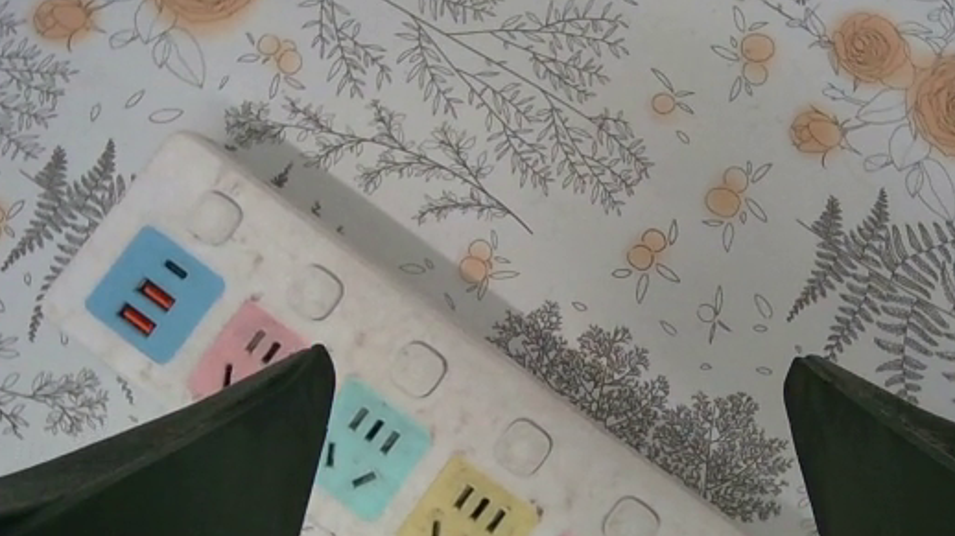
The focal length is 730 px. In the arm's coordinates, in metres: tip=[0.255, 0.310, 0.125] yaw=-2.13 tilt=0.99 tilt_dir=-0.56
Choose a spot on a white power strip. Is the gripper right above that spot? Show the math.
White power strip: pixel (507, 512)
Where the gripper would land: (564, 365)
Error right in the picture ≈ -0.017 m
Error up in the picture ≈ -0.046 m
Picture right, in the arm's axes = (cos(yaw), sin(yaw)) = (cos(-2.13), sin(-2.13)) = (-0.531, -0.848)
Picture up, in the arm's axes = (-sin(yaw), cos(yaw)) = (0.848, -0.531)
Move = error right × picture right + error up × picture up = -0.017 × (-0.531, -0.848) + (-0.046) × (0.848, -0.531) = (-0.030, 0.039) m
New position = tip + move = (0.255, 0.310) + (-0.030, 0.039) = (0.225, 0.349) m
Length of the move = √((-0.030)² + 0.039²) = 0.049 m
Lined up (within 0.02 m)? 0.049 ≥ 0.02, so no
